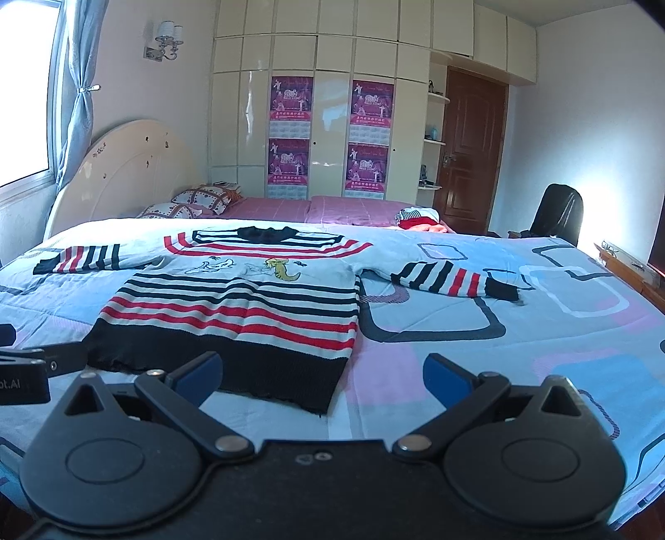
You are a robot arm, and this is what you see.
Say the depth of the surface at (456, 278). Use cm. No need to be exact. About 62 centimetres.
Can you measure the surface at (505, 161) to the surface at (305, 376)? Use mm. Looks like 4089 millimetres.
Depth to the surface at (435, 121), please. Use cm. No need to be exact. About 301 centimetres from the camera.
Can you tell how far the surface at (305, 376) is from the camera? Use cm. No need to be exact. I'd say 36 centimetres.
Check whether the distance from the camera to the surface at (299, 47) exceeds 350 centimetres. No.
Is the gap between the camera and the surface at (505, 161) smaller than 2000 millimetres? No.
